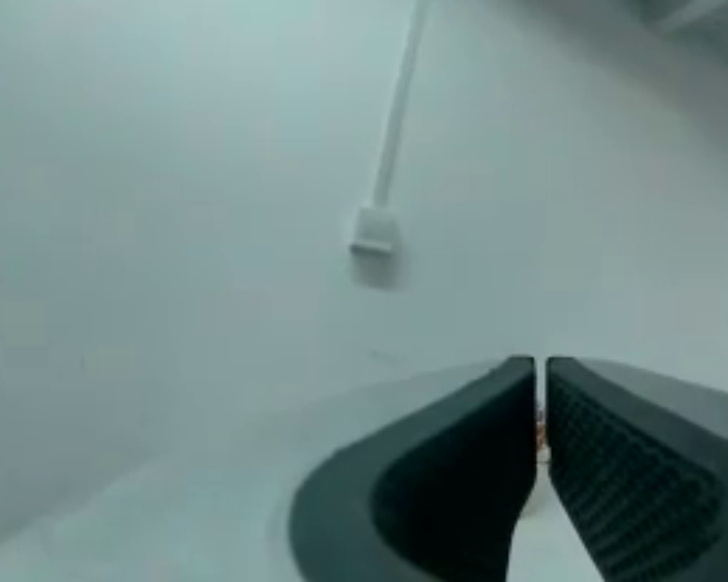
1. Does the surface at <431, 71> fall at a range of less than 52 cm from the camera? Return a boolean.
False
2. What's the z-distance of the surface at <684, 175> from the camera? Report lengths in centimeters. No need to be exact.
128 cm.
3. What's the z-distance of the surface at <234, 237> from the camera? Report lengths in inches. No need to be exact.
36 in.
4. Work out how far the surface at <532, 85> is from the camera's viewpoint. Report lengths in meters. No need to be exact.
1.10 m.
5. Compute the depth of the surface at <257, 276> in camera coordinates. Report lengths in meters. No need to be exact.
0.94 m.
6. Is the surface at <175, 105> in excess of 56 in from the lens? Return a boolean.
False
